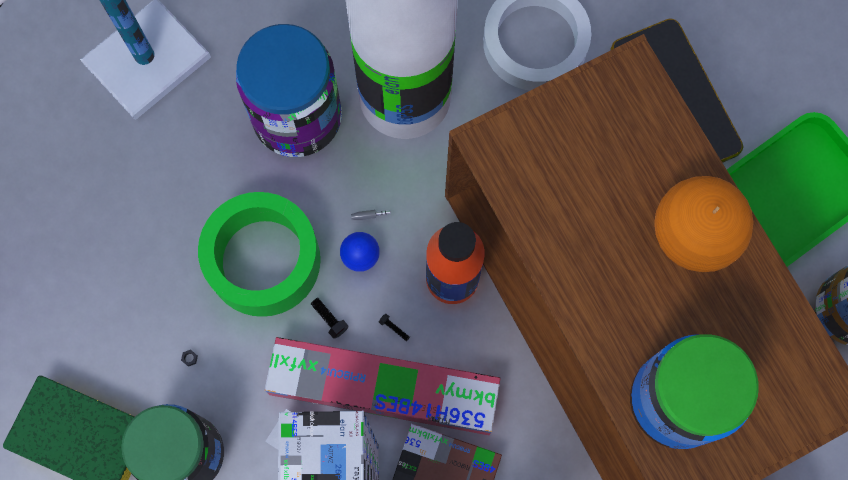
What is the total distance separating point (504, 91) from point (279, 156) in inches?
8.80

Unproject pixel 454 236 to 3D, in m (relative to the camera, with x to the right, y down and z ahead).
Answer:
(0.024, -0.003, 0.947)

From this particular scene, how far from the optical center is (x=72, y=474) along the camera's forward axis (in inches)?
39.70

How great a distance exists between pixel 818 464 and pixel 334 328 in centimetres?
44.6

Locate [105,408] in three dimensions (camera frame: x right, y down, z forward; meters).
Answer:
(-0.276, 0.146, 1.022)

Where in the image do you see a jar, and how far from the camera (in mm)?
(289, 90), 997 mm

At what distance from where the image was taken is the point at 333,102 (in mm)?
1047

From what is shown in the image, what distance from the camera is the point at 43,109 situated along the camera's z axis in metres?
1.124

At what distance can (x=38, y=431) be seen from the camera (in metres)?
1.017

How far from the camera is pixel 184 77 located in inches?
44.36

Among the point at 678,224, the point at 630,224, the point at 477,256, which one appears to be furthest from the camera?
the point at 477,256

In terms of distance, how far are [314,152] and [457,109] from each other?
0.468ft

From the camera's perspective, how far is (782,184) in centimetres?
110.5

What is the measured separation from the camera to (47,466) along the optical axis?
101.0cm

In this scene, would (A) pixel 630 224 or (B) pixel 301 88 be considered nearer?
(A) pixel 630 224

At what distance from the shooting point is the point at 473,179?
1.079 meters

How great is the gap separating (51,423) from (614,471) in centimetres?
49.2

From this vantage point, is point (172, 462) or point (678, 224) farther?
point (172, 462)
